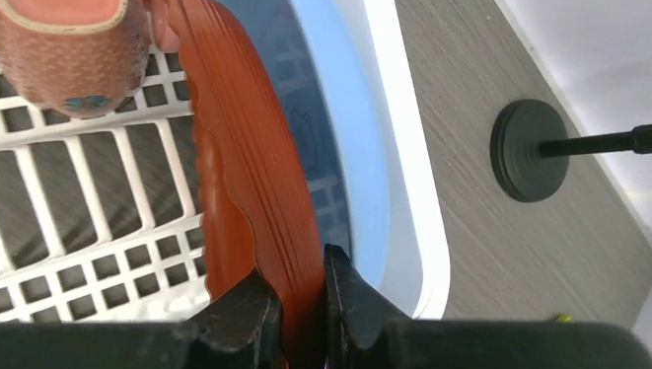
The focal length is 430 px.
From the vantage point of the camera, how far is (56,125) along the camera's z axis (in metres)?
0.254

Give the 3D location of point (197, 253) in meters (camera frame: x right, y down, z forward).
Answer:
(-0.089, 0.048, 0.292)

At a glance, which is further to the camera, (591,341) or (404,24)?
(404,24)

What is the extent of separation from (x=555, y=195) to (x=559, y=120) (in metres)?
0.085

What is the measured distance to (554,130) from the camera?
0.465 meters

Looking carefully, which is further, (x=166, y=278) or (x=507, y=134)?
(x=507, y=134)

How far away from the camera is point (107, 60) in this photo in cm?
19.6

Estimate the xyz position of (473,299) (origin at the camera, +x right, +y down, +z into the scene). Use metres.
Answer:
(0.149, 0.116, 0.428)

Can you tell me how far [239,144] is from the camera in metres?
0.107

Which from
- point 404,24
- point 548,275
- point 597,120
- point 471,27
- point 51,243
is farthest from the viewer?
point 597,120

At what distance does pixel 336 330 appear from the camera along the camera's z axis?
0.080 m

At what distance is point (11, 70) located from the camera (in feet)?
0.667

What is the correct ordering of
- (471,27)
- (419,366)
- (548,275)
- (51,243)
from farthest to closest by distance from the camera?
(548,275)
(471,27)
(51,243)
(419,366)

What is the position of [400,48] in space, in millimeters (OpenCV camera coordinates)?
(37, -67, 215)

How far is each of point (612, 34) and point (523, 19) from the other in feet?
0.281

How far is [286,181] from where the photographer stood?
11.0 cm

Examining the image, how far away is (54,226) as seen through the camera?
26.1 centimetres

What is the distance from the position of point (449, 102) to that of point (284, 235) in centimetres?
35.0

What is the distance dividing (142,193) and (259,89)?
203 millimetres

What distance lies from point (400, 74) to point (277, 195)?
12.9 centimetres

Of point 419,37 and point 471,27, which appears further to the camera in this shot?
point 471,27

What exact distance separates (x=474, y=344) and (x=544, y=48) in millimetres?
535

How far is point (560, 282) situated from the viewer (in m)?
0.493
